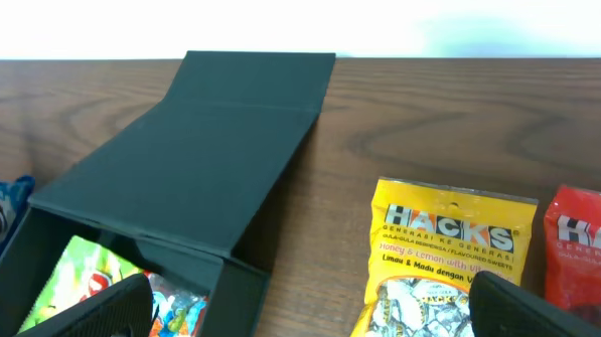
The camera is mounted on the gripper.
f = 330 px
### Is nudging the yellow packet @ <448, 231> to the left in the camera frame the way to close the gap between it and the gripper?
Yes

### Which side of the gripper, from the camera's view, would an incorrect description put the yellow packet @ <448, 231> on, left or right?
Left

### To get the blue wrapper @ <8, 194> out of the picture by the longest sideways route, do I slide it left or right?
Right

